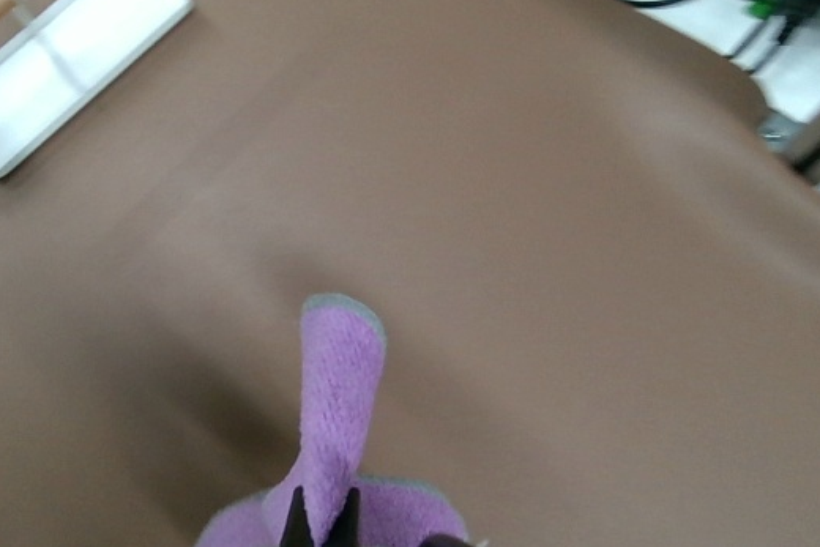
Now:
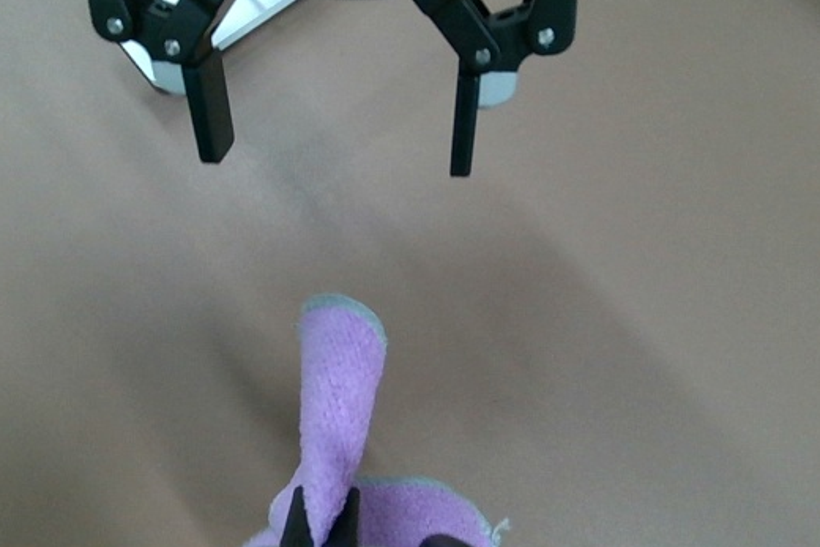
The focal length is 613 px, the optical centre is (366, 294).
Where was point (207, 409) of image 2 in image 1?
[58, 474]
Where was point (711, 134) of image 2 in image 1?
[499, 141]
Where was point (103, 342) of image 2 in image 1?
out of view
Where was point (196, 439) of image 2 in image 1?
[50, 504]
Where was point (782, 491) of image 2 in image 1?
[591, 464]
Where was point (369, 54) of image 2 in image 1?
[184, 118]
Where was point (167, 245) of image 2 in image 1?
[12, 326]
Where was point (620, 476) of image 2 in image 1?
[441, 476]
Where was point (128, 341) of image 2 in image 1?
out of view
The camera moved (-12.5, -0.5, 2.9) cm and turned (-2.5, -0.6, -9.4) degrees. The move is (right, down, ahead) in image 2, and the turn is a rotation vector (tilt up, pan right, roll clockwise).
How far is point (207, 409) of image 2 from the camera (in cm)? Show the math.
Match in image 1: (58, 474)
Lens distortion: small
Without the rotation = (58, 474) rotated by (2.5, 0.6, 9.4) degrees = (46, 393)
Shift in x = 46 − 207 = -161 px
Pixels from centre = 46 − 366 = -320 px
Depth = (focal length × move right − pixels from centre × move ahead) / shift = (613 × (-12.5) − (-320) × 2.9) / (-161) = (-7662.5 − (-928)) / (-161) = -6734.5 / (-161) = 41.8 cm
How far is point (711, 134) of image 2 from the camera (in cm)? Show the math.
Match in image 1: (499, 141)
Lens distortion: small
Without the rotation = (499, 141) rotated by (2.5, 0.6, 9.4) degrees = (533, 137)
Shift in x = 533 − 711 = -178 px
Pixels from centre = 533 − 366 = 167 px
Depth = (focal length × move right − pixels from centre × move ahead) / shift = (613 × (-12.5) − 167 × 2.9) / (-178) = (-7662.5 − 484.3) / (-178) = -8146.8 / (-178) = 45.8 cm
